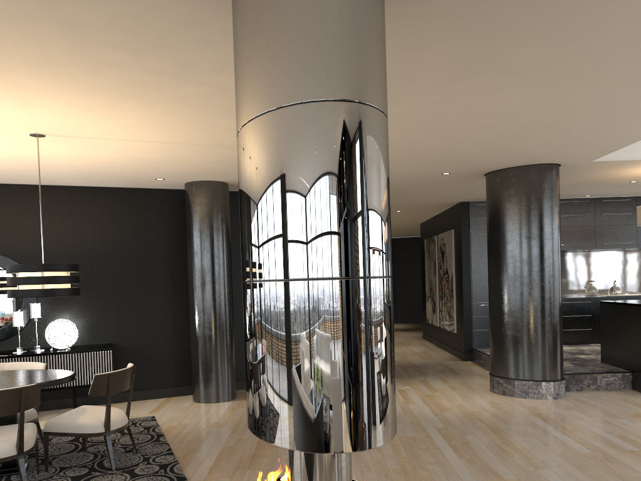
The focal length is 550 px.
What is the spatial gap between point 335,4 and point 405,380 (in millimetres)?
6554

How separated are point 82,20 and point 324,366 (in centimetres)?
204

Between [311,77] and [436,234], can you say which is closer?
[311,77]

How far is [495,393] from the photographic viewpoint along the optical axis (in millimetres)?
6713

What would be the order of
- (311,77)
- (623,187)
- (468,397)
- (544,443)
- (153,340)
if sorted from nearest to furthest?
(311,77), (544,443), (468,397), (153,340), (623,187)

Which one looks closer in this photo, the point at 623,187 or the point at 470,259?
the point at 623,187

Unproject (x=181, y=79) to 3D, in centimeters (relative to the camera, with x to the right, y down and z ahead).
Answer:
(-85, -98, 350)

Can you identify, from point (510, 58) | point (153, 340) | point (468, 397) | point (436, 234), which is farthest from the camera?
point (436, 234)

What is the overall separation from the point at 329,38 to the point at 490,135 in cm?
357

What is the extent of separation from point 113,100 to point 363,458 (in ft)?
10.8

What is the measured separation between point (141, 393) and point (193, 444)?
7.65 feet

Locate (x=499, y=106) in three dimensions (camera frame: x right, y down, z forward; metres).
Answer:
(1.34, -1.00, 4.26)

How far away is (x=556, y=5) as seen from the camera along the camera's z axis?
2725 mm

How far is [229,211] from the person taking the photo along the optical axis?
707 centimetres

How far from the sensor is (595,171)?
280 inches

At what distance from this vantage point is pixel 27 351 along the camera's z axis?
20.6ft

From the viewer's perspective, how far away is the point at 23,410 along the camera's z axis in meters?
3.80

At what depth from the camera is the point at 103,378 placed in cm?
427

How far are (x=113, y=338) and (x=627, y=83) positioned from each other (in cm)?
606

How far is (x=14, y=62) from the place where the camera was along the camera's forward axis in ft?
10.4

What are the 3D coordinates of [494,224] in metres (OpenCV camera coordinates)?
(2.13, -0.19, 6.83)

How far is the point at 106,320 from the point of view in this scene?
272 inches

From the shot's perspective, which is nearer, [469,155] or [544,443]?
[544,443]
